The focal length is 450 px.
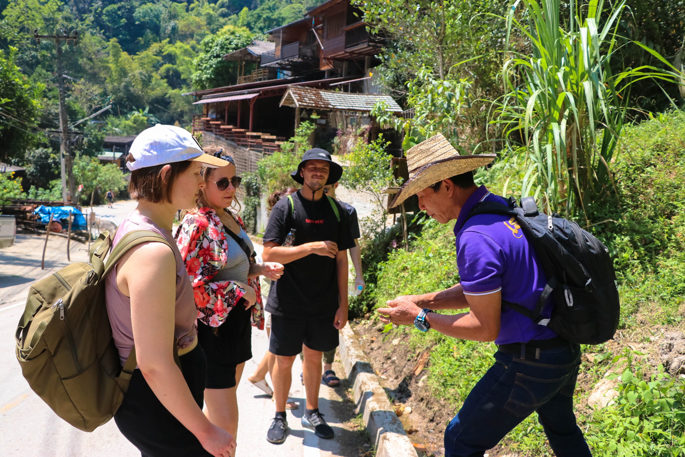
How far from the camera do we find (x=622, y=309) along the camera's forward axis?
11.2 ft

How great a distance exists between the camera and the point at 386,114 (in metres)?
8.05

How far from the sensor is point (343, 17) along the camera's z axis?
97.5ft

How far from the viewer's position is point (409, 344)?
4.93 meters

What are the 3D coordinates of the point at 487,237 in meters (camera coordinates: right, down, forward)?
(0.64, 0.04, 1.98)

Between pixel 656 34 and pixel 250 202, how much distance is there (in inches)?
629

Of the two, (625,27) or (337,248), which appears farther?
(625,27)

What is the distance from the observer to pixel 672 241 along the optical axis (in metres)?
3.74

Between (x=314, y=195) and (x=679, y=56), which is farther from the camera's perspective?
(x=679, y=56)

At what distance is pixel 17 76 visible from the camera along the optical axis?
61.2ft

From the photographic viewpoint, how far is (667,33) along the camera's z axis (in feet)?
20.8

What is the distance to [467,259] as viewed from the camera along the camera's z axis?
6.49ft

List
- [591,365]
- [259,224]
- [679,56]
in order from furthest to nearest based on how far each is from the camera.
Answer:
[259,224], [679,56], [591,365]

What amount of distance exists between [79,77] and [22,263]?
7589 cm

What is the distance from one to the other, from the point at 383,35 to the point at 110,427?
2416 cm

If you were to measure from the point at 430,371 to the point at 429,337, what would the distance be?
44 centimetres

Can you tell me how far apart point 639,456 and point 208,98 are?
40.3 m

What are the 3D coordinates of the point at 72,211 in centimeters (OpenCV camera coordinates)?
(-1177, -76, 1952)

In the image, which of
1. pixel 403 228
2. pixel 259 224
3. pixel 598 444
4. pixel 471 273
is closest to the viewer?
pixel 471 273

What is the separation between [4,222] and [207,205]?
10.3 metres

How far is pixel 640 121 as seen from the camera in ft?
20.0

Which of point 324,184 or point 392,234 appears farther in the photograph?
point 392,234

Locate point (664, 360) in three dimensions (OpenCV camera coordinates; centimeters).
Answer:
(200, 82, 278)
